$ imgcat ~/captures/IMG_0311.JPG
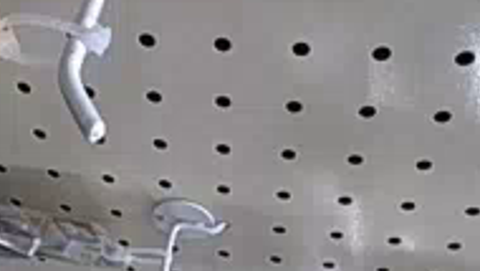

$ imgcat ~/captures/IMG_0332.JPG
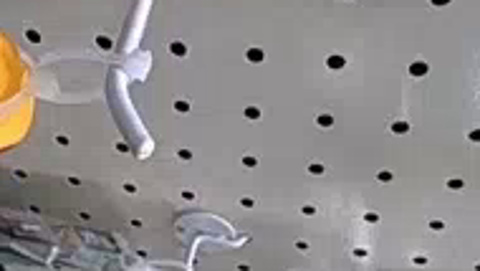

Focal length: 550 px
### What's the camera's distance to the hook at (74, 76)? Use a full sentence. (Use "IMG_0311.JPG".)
The camera sees the hook at (74, 76) at a depth of 10.0 centimetres.

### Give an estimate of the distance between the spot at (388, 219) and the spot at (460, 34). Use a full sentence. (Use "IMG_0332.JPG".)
Taking depth into account, the spot at (388, 219) and the spot at (460, 34) are 10.3 centimetres apart.

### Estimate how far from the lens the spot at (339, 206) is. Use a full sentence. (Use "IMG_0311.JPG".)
Measured from the camera, the spot at (339, 206) is 27.0 centimetres away.

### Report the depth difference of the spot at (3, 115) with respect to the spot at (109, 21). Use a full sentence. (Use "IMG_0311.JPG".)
The camera's distance to the spot at (3, 115) is greater than its distance to the spot at (109, 21) by 4.3 centimetres.

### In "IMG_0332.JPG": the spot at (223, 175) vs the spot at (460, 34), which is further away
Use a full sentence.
From the camera's viewpoint, the farther of the spot at (223, 175) and the spot at (460, 34) is the spot at (223, 175).

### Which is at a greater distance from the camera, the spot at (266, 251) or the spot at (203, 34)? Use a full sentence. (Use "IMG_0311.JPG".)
Between the spot at (266, 251) and the spot at (203, 34), the greater distance from the camera belongs to the spot at (266, 251).

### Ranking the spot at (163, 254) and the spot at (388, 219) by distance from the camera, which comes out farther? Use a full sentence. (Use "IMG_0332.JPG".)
Given the spot at (163, 254) and the spot at (388, 219), the farther one from the lens is the spot at (163, 254).

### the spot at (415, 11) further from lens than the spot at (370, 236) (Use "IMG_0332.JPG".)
no

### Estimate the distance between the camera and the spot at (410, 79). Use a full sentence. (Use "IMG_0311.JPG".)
Judging by eye, the spot at (410, 79) is 21.1 centimetres from the camera.

